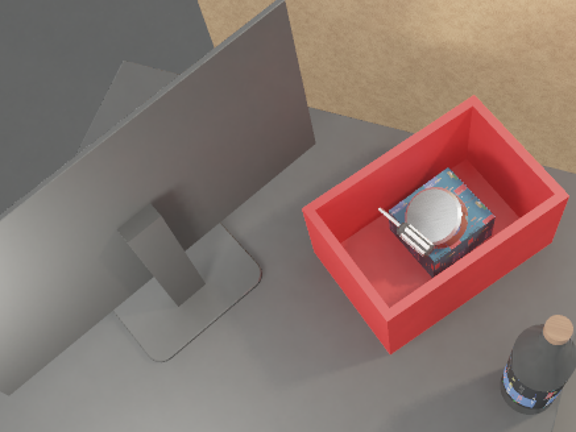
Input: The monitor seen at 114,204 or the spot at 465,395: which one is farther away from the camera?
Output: The spot at 465,395.
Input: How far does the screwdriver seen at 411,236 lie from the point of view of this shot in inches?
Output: 48.2 inches.
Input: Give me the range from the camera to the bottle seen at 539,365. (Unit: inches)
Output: 41.3 inches.
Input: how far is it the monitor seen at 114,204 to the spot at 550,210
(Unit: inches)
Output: 22.6 inches.
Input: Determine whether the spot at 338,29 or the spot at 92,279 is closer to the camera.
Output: The spot at 92,279.
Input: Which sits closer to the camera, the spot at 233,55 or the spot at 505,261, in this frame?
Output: The spot at 233,55.
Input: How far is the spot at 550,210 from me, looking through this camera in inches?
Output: 46.4 inches.
